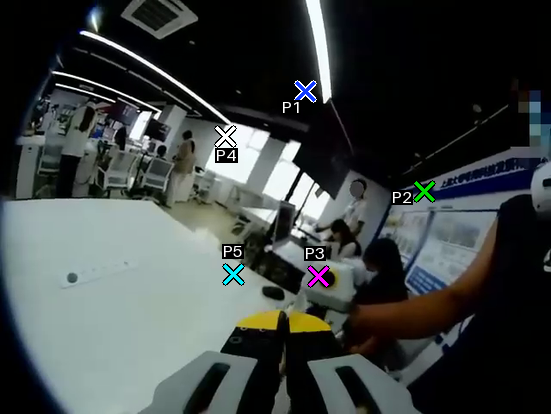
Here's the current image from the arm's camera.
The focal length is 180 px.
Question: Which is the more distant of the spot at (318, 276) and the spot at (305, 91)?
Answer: spot at (305, 91)

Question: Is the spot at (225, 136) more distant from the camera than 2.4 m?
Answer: yes

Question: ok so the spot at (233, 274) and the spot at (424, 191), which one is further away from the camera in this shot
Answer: spot at (424, 191)

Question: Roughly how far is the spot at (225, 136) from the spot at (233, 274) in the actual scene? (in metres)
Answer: 5.38

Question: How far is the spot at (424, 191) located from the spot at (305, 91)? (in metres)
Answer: 2.67

